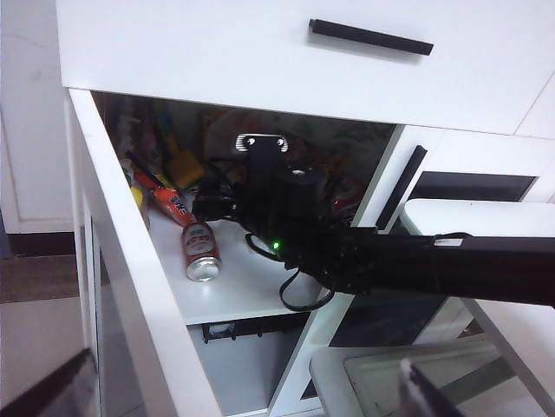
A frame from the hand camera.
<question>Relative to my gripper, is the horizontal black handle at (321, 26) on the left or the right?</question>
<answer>right</answer>
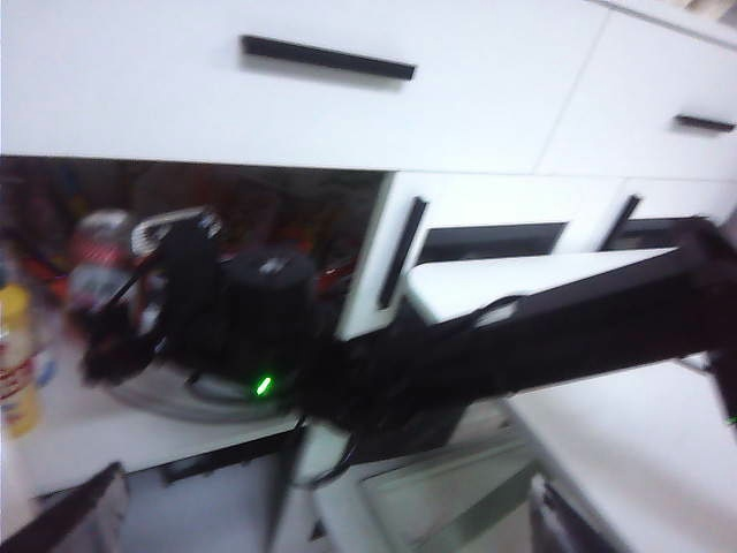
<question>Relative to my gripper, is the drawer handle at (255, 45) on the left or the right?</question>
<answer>left</answer>
